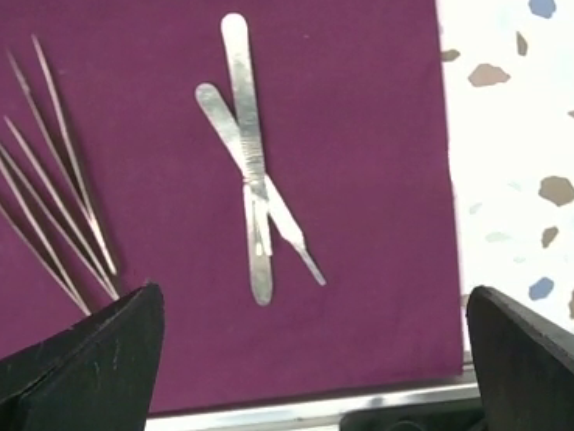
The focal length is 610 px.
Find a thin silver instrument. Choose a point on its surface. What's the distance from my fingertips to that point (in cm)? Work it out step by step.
Where the fingertips would meet: pixel (314, 303), depth ~ 14.9 cm
Thin silver instrument: pixel (234, 24), depth ~ 29.9 cm
Ahead = object depth - fingertip depth = 29.9 - 14.9 = 15.0 cm
Right of the fingertips ~ -4.1 cm
Down from the fingertips ~ -11.8 cm
Distance = sqrt(ahead**2 + right**2 + down**2) = sqrt(15.0**2 + (-4.1)**2 + (-11.8)**2) = 19.5 cm
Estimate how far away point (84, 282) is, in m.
0.34
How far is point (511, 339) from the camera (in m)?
0.12
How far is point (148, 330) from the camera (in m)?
0.14
